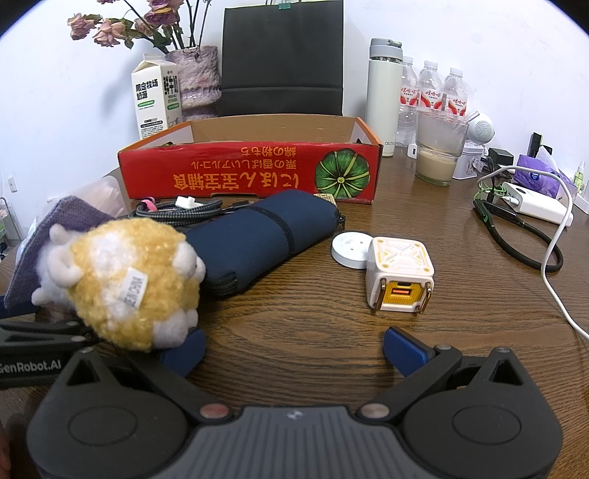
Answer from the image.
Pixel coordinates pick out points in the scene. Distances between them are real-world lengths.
The distance from point 412,262 to point 295,30 is 0.509 metres.
For point 212,190 versus point 412,262, the deeper object is point 212,190.
Seen from the camera, point 151,302 lies at a depth of 0.078 metres.
The range from the camera to point 262,388 is 0.133 metres.
The vector from point 212,58 to point 151,302 has a length of 0.610 metres.
